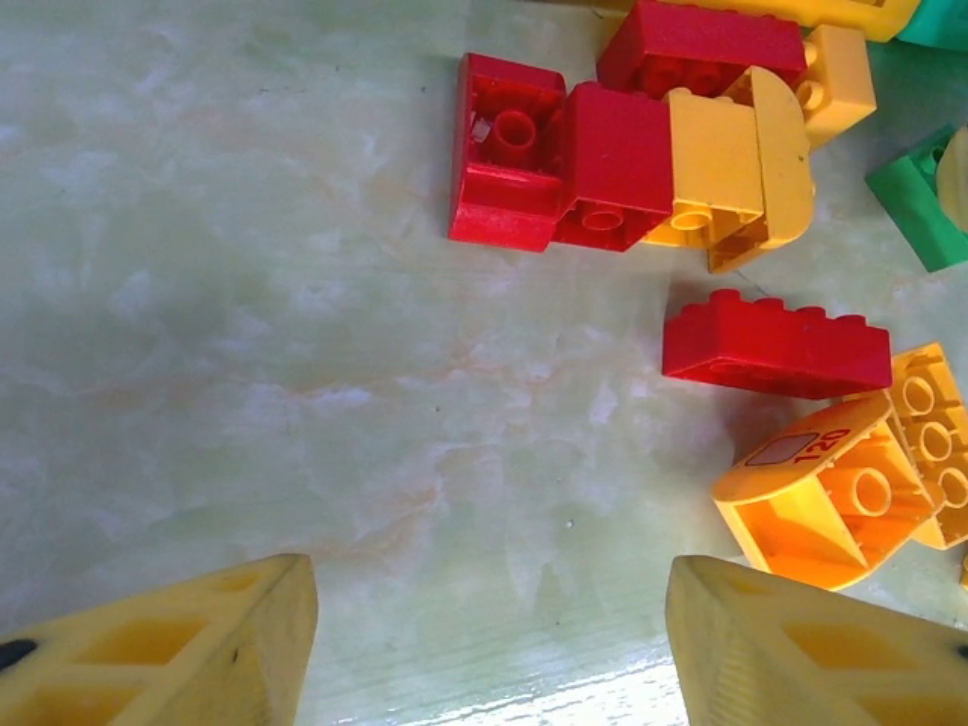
With the camera unmoved, the horizontal direction the sticker at pixel [790, 448] must move in to be centred is left.
To line up with the gripper, the yellow brick at pixel [825, 507] should be shifted sideways, as seen in the image, to the left.
